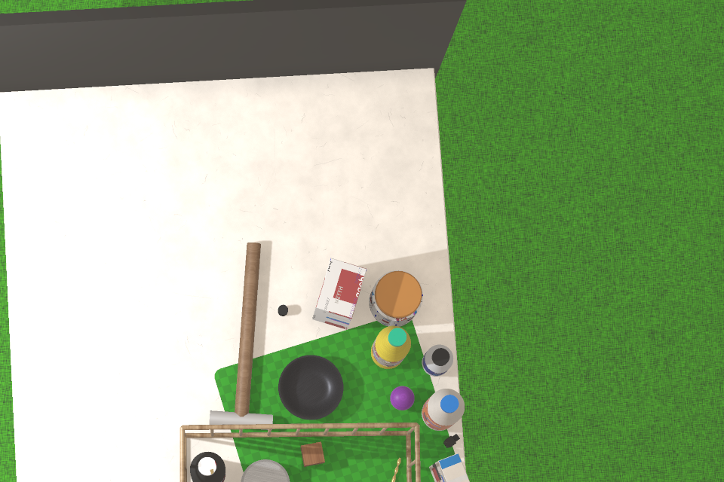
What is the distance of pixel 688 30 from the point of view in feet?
15.59

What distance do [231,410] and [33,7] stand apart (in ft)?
3.85

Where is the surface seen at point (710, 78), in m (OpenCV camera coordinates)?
(0.735, -0.343, 4.737)

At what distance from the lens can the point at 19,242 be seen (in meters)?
3.96

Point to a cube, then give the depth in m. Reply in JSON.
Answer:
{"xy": [312, 454], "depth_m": 3.891}

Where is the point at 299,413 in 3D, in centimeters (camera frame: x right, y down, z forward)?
(-10.9, 30.1, 391.8)

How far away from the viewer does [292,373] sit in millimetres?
3936

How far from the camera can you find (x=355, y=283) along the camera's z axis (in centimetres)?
381.7

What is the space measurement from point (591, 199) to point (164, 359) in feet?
3.77

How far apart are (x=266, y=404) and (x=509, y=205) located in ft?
3.10

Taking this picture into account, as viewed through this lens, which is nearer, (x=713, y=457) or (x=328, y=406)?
(x=328, y=406)

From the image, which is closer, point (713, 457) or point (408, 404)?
point (408, 404)

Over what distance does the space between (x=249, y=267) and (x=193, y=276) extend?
10.2 centimetres

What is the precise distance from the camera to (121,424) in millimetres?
3916

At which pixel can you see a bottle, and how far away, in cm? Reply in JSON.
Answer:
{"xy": [391, 347], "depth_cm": 377.6}

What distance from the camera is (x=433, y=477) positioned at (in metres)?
3.93

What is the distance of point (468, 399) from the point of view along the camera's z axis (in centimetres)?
459.7

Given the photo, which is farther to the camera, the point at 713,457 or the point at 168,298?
the point at 713,457

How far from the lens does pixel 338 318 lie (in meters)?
3.86
